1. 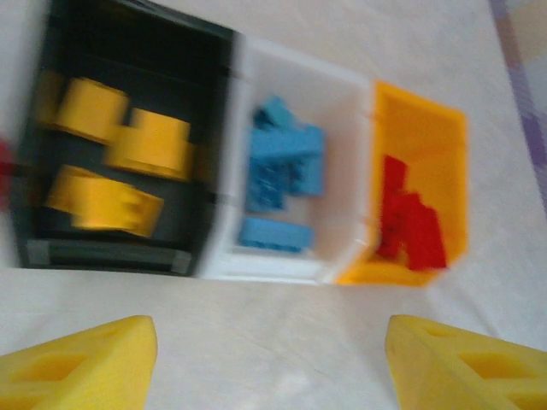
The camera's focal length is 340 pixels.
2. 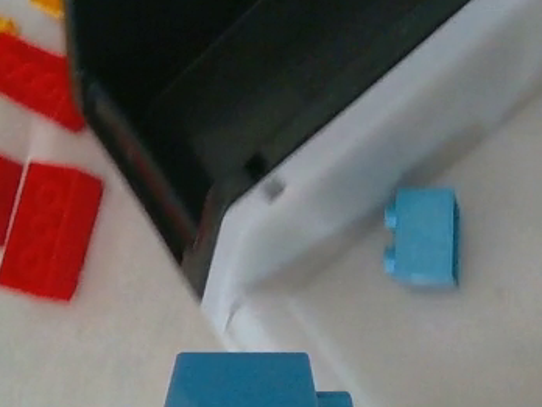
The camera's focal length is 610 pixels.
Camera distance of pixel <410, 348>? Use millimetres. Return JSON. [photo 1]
{"value_mm": 79}

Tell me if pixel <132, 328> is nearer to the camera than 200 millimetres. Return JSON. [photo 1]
{"value": true}

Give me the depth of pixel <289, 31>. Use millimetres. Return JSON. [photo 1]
{"value_mm": 350}

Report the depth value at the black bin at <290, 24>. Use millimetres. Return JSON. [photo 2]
{"value_mm": 289}

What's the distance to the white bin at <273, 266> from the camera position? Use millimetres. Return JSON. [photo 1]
{"value_mm": 273}

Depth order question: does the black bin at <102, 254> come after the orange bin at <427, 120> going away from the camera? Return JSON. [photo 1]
{"value": false}

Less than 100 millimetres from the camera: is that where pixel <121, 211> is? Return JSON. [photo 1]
{"value": false}

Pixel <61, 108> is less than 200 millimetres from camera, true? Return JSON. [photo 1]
{"value": false}

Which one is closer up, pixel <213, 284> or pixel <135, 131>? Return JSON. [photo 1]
{"value": "pixel <135, 131>"}

